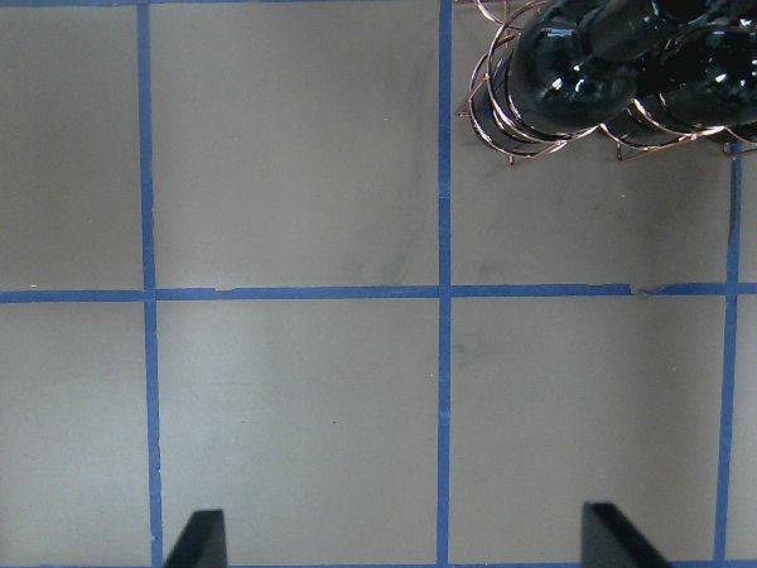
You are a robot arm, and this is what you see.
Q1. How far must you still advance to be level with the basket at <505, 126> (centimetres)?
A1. 24.2

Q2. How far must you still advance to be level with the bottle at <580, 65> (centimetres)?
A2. 14.6

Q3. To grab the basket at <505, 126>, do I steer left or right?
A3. right

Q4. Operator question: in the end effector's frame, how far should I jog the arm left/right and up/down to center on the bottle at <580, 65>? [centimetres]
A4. right 10.0; up 16.5

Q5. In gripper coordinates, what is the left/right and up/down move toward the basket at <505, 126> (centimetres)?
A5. right 8.6; up 15.4

